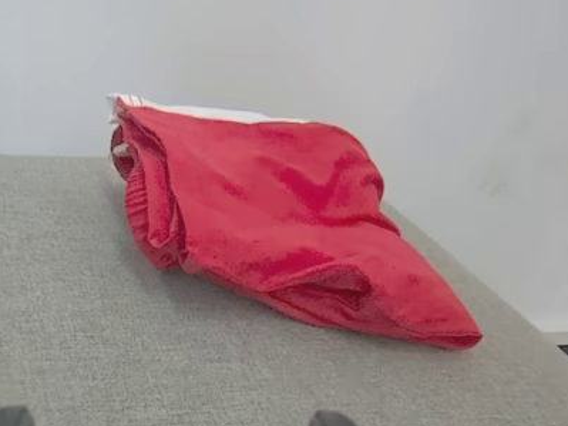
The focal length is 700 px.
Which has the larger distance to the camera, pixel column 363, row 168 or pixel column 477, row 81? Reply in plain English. Looks like pixel column 477, row 81.
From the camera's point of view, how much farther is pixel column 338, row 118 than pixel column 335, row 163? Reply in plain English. About 31.8 centimetres further away.
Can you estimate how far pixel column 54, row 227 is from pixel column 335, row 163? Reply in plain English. 15.2 centimetres
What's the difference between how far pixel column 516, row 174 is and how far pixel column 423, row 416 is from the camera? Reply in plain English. by 56.1 centimetres
